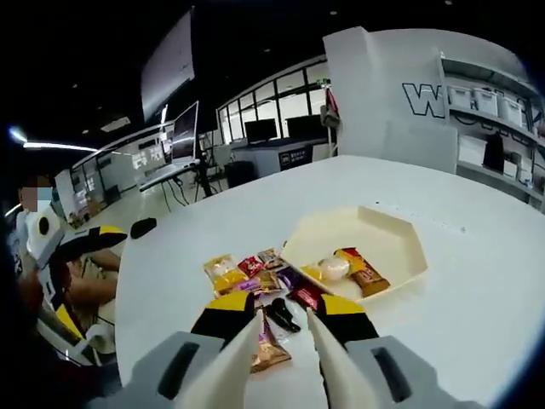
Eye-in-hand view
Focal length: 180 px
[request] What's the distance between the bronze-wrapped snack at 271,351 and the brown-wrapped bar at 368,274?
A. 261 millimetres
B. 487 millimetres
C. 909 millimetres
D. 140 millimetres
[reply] D
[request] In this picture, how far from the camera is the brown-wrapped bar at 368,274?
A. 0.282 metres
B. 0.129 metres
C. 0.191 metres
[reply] C
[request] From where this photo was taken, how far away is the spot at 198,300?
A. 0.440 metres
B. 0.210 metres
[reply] B
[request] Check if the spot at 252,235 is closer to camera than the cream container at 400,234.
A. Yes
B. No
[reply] B
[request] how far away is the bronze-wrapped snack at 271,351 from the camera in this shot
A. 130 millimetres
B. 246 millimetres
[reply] A
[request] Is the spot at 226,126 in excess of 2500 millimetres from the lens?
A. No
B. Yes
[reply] B
